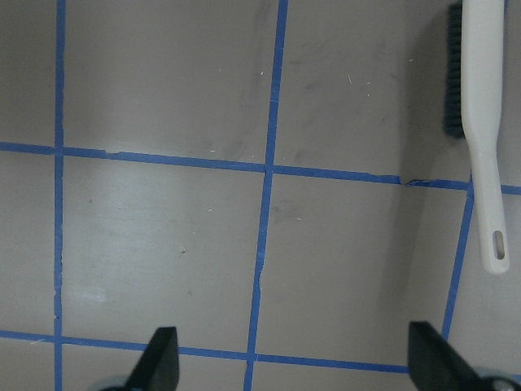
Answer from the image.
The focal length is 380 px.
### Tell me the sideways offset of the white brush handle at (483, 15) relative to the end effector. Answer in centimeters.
Close to 20.1 centimetres right.

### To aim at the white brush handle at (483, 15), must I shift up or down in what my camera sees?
I'd say up.

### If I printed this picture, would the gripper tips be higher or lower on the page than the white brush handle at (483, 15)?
In the picture, the gripper tips appear lower than the white brush handle at (483, 15).

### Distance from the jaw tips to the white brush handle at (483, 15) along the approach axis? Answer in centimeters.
Roughly 21.9 centimetres ahead of the tips.

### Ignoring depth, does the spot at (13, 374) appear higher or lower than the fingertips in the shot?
In the shot, the spot at (13, 374) appears lower than the fingertips.

